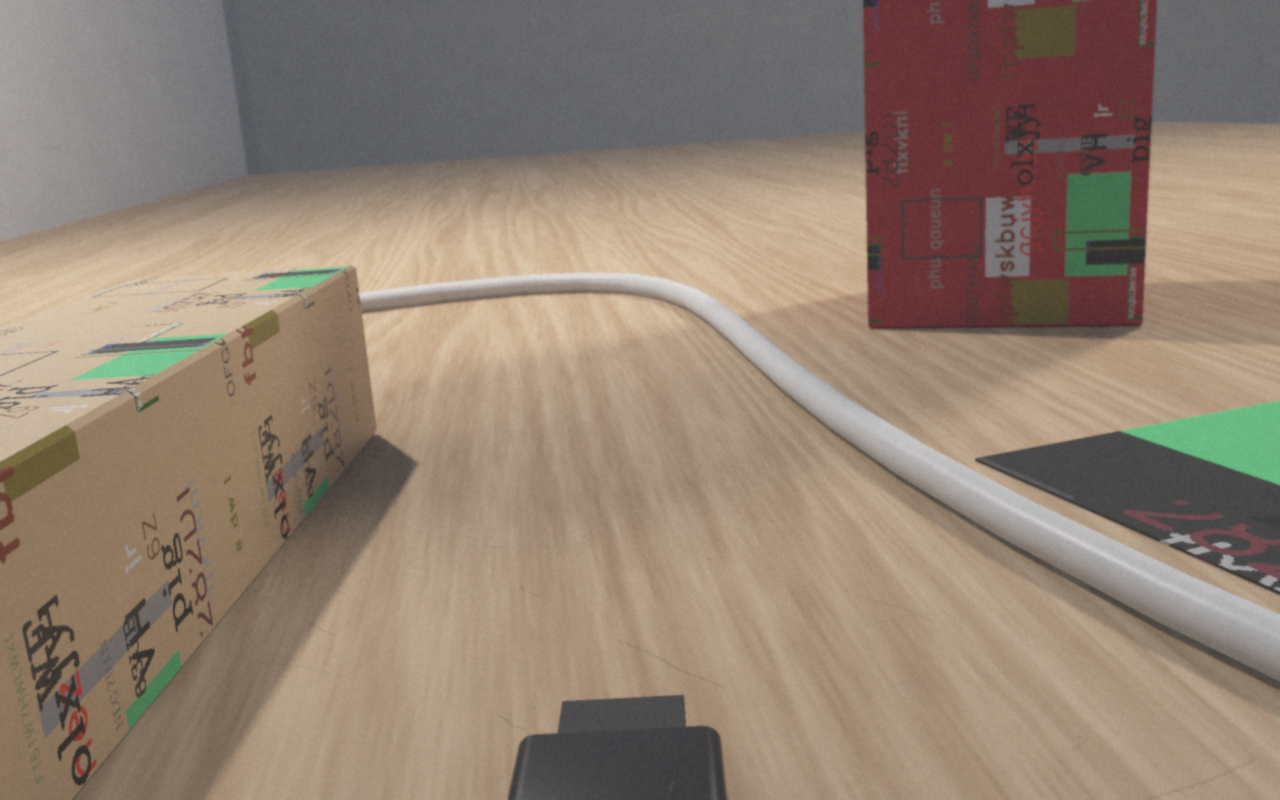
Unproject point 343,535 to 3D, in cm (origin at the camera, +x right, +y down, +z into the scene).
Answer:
(-4.9, 2.2, 19.0)

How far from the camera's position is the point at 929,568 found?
0.162 m

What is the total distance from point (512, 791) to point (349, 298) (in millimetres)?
152

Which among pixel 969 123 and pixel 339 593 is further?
pixel 969 123

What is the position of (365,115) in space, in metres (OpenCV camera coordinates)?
(-0.648, -0.671, 2.736)

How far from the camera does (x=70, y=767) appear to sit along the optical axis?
0.118 metres

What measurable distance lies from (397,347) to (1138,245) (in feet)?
0.671

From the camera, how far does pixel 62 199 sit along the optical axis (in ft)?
2.939

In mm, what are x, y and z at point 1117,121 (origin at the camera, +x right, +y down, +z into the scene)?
(119, -70, 290)

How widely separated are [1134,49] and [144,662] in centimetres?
26.1

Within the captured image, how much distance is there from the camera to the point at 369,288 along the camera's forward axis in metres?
0.459

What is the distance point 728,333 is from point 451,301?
0.140 meters

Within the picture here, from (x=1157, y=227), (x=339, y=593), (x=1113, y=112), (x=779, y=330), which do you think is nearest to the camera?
(x=339, y=593)

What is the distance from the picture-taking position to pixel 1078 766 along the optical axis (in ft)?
0.373

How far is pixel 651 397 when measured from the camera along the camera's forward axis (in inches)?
10.39

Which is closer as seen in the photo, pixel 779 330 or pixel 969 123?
pixel 969 123

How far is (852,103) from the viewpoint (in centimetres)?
265.2

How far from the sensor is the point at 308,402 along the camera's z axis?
8.00 inches

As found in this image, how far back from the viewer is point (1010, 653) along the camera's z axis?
0.137 metres

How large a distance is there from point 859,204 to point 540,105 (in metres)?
2.161

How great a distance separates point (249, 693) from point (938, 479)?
106mm

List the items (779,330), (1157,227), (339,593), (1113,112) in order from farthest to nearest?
1. (1157,227)
2. (779,330)
3. (1113,112)
4. (339,593)

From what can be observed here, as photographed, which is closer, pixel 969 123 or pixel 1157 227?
pixel 969 123
